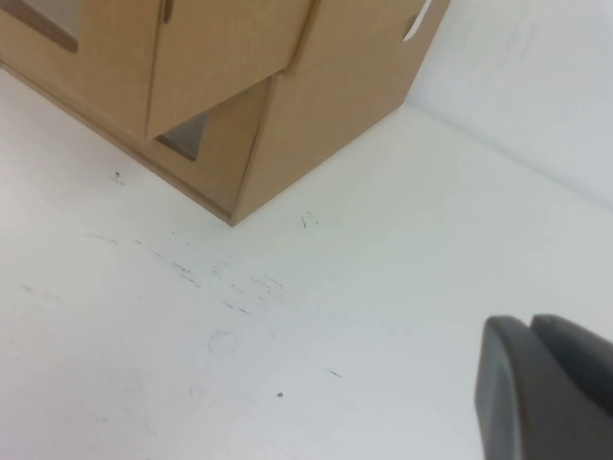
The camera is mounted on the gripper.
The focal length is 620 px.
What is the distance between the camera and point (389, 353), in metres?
0.459 m
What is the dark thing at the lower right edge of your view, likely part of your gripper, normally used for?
Gripping and holding things.
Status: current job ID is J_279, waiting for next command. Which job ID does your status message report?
J_279
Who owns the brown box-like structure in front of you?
I can't tell from the photo.
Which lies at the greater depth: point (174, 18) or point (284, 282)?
point (284, 282)
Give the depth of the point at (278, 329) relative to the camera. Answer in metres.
0.444 m
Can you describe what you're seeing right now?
I see a white surface with dark scuffs and specks, a brown box-like structure with openings at the upper left, and a dark rounded part at the lower right edge.
